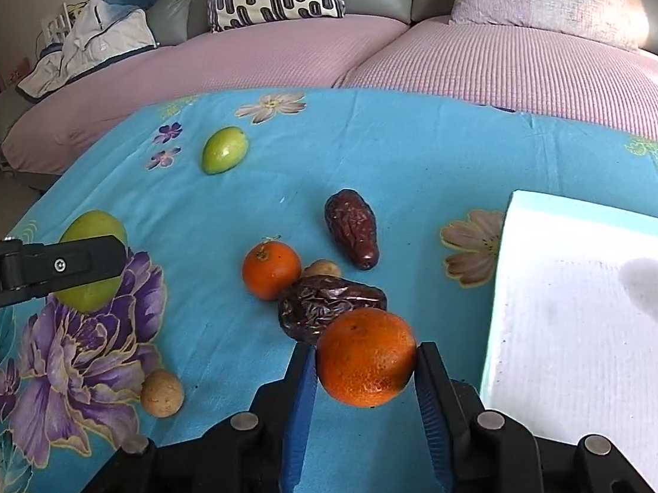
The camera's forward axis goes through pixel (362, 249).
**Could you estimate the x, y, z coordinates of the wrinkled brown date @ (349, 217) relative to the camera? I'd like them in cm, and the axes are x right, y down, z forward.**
(-0.8, -2.6, 22.3)

